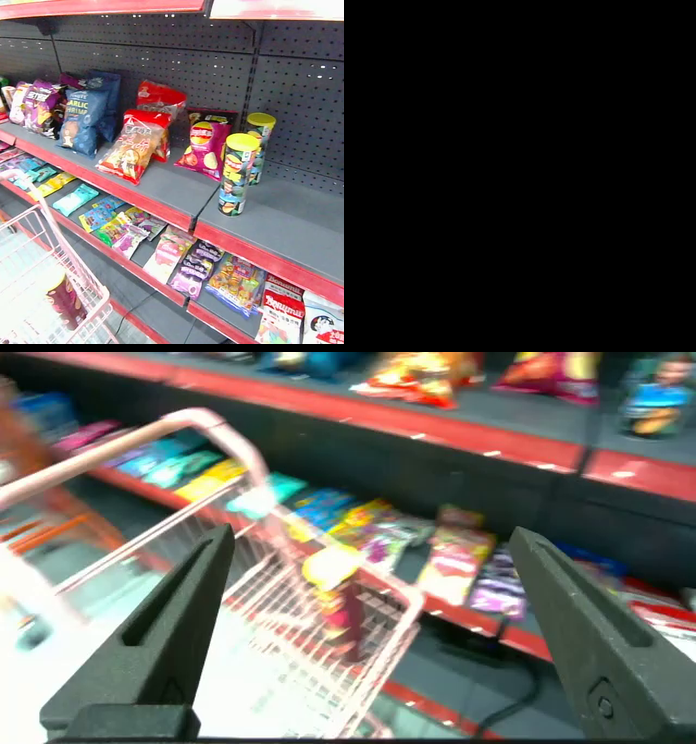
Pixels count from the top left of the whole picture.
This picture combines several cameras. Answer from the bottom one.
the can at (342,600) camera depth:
19.1 in
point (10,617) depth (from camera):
51.8 in
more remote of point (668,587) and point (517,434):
point (668,587)
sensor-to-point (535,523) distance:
34.9 in
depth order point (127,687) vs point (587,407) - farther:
point (587,407)
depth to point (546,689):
40.5 in
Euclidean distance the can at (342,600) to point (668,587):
32.0 in
